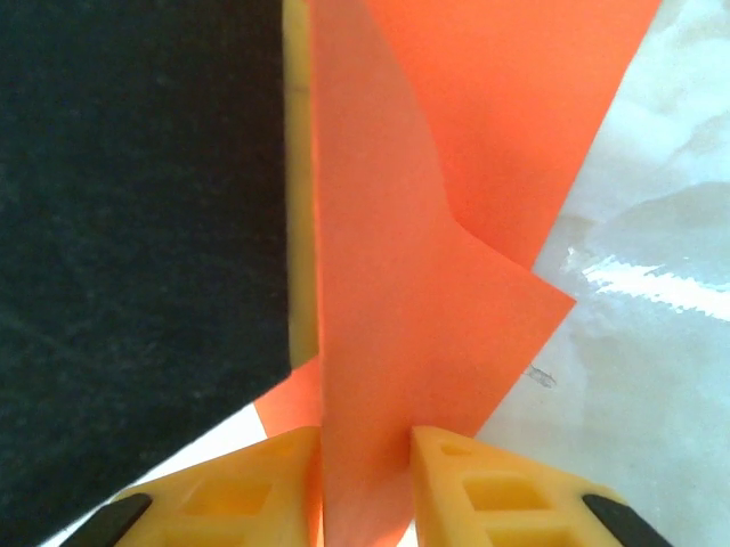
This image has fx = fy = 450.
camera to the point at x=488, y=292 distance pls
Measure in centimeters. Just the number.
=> 8.4
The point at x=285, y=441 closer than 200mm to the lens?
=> Yes
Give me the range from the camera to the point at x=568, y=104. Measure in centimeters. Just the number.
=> 8.3
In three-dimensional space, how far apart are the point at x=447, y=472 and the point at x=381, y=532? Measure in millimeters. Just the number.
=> 37
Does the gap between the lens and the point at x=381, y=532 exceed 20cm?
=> No
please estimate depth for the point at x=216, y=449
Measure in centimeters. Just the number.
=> 11.6
